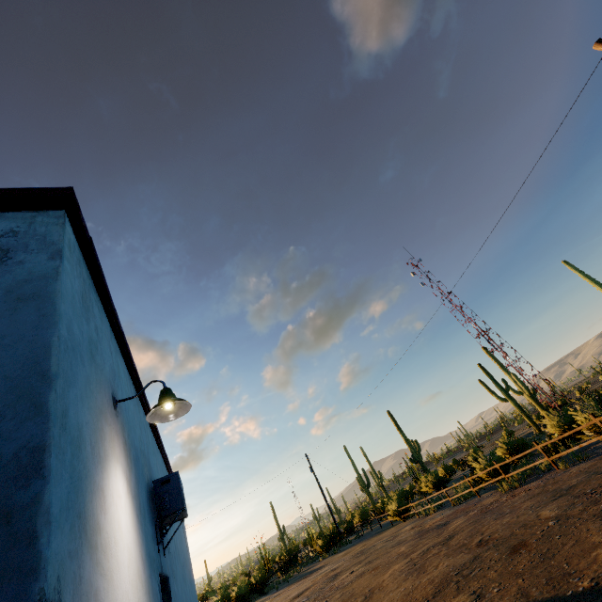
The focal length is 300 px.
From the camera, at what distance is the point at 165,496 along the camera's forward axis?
451cm

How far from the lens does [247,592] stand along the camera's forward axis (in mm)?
26766

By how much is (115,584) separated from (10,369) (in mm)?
1630

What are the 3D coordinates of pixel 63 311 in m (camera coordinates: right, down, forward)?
(-1.69, 0.08, 2.15)

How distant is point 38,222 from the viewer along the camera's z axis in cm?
261

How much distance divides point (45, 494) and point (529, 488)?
45.7 ft

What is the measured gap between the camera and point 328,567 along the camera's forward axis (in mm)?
18984

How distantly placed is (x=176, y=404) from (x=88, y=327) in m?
1.24

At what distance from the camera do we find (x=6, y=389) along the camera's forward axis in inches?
65.2

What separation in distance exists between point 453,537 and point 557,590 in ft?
21.0

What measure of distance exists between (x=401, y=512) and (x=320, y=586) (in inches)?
456

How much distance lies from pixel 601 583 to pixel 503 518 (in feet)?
18.7

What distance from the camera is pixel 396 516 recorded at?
21891mm

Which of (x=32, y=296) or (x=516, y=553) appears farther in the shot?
(x=516, y=553)

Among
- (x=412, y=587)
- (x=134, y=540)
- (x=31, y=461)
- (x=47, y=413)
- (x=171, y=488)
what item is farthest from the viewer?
(x=412, y=587)

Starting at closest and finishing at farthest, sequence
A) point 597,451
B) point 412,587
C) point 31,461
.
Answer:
1. point 31,461
2. point 412,587
3. point 597,451

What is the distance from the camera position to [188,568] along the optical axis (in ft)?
30.1

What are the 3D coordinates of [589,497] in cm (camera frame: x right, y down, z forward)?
(578, 393, 603)

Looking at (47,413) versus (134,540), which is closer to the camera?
(47,413)

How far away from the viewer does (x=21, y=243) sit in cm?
241

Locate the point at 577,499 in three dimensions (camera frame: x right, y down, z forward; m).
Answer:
(5.83, 4.18, 6.35)

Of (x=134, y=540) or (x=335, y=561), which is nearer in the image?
(x=134, y=540)

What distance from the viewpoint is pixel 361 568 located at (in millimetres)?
11898
